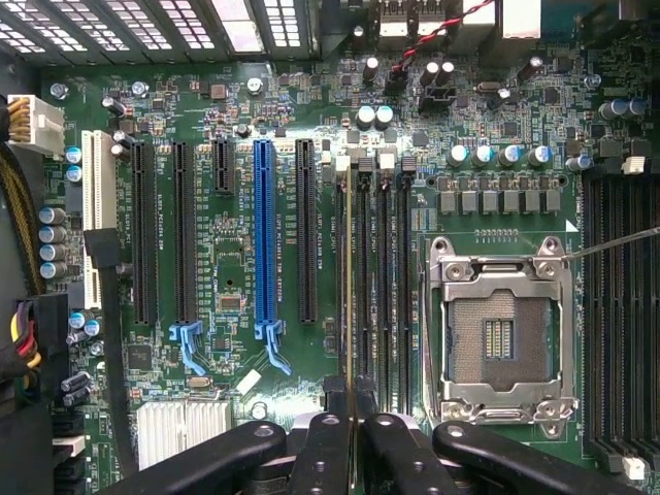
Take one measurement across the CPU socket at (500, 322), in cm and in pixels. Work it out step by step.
True span ~ 8.4 cm
Opposite edges: (500, 256), (500, 423)
Span in pixels = 423 - 256 = 167 px
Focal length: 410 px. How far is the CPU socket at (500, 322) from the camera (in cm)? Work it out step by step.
Depth = focal length * true span / span in pixels = 410 * 8.4 / 167 = 20.6 cm
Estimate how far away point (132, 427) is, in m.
0.208
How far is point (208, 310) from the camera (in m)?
0.207
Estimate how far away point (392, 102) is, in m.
0.206
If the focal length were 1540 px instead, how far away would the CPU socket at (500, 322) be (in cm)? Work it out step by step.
Depth = focal length * true span / span in pixels = 1540 * 8.4 / 167 = 77.5 cm
